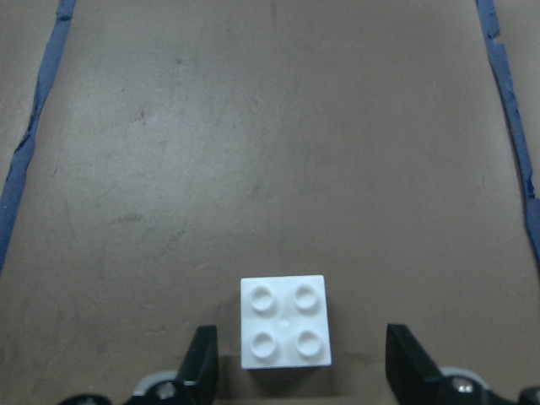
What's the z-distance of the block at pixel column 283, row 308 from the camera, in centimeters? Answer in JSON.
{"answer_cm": 14.1}
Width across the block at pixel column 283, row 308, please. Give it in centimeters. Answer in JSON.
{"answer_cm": 3.1}
